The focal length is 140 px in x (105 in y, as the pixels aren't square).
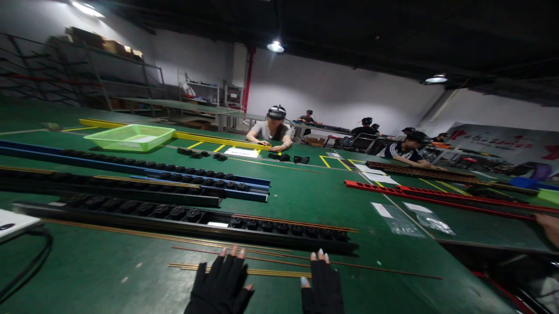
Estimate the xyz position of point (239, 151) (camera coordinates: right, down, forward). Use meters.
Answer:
(-0.325, -0.044, 1.022)

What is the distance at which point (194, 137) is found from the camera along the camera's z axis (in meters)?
1.051

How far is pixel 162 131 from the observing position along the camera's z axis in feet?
3.370

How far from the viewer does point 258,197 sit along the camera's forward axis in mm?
541

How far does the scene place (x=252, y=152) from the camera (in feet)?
3.466

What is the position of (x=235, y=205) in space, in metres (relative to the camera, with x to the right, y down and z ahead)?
(-0.177, 0.244, 0.511)

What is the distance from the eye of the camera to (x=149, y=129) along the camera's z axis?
1.029 m

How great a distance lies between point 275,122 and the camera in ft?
4.731

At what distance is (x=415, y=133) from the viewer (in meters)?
1.868

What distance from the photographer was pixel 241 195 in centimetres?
52.8

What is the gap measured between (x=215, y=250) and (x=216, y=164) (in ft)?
1.827

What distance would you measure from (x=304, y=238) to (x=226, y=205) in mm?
303

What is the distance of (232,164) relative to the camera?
0.838 m

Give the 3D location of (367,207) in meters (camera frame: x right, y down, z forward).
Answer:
(0.391, 0.315, 0.631)

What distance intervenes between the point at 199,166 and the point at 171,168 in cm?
14.1
